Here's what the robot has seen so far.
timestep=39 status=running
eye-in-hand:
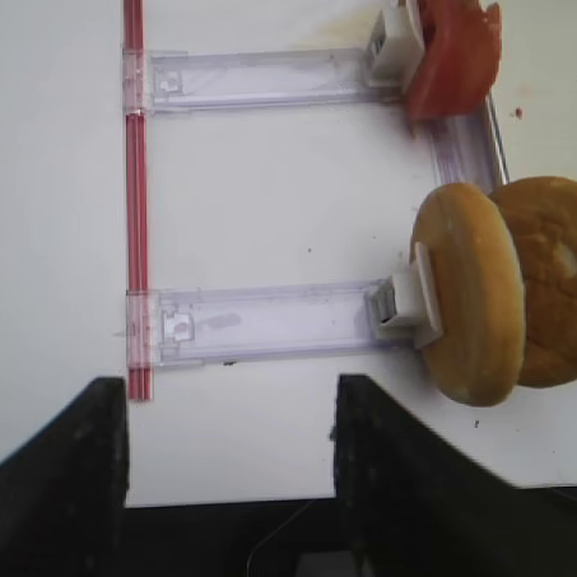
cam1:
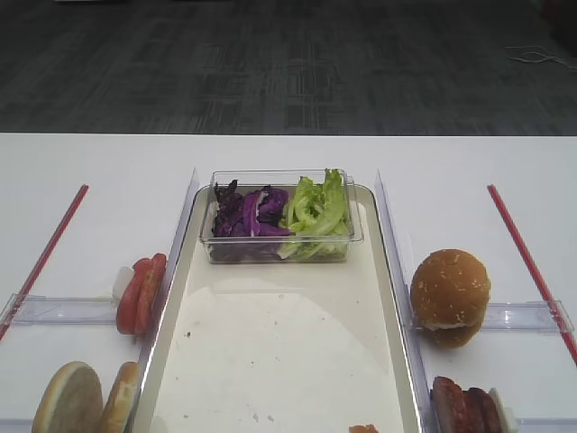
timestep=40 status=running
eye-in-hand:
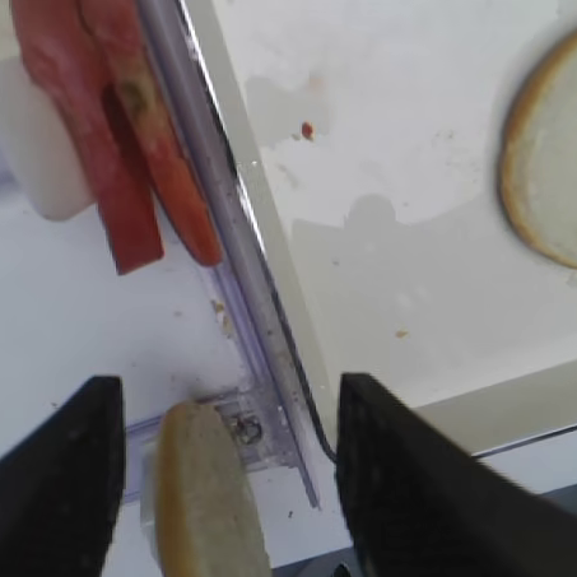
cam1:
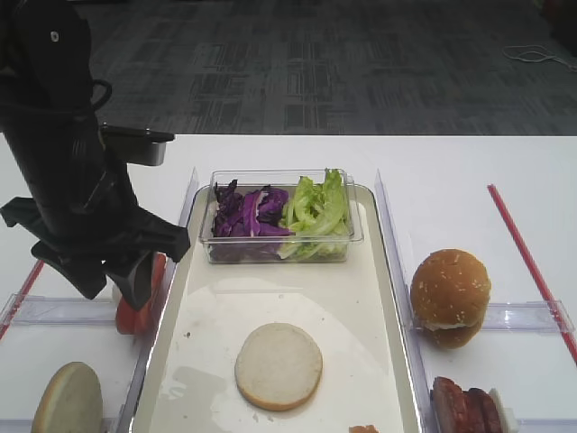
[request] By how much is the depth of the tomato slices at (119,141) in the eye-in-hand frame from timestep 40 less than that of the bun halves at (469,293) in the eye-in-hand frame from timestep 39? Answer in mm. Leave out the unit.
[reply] 88
